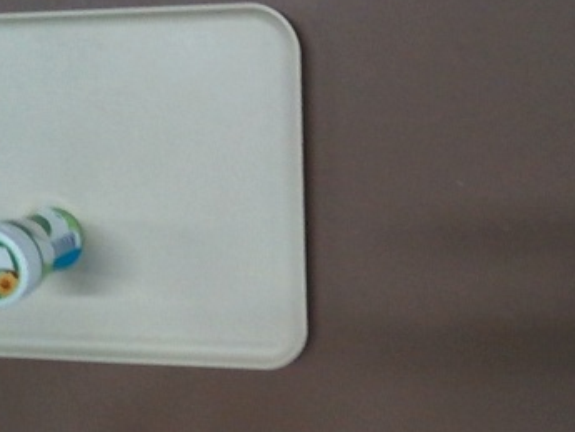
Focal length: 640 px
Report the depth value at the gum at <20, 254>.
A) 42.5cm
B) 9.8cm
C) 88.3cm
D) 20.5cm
A)
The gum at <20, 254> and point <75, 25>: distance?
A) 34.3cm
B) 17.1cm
B)
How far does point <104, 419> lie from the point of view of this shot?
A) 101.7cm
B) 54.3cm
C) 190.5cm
B)
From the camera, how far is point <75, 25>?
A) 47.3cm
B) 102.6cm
A)
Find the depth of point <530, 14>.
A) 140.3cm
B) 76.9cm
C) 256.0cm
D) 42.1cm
D)
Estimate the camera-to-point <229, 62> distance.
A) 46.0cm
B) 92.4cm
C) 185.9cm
A)
